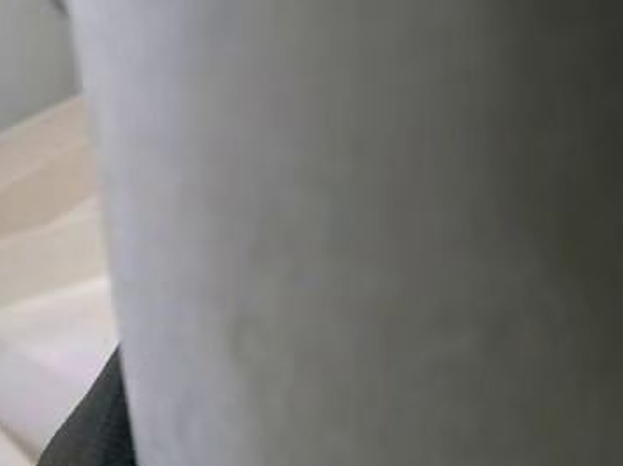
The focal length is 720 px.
What distance is the spot at (426, 101) from the camera at?
[A] 6.9 cm
[B] 4.5 cm
B
What distance is the spot at (20, 167) from the camera at?
[A] 36.2 cm
[B] 76.9 cm
A
What distance is the spot at (18, 155) from the camera at?
[A] 23.0 cm
[B] 8.9 cm
[C] 14.3 cm
[D] 36.9 cm
D
What distance is the spot at (414, 269) from the camera at?
[A] 8.7 cm
[B] 5.0 cm
B
What distance is the spot at (593, 305) from the camera at?
[A] 2.8 cm
[B] 5.0 cm
B
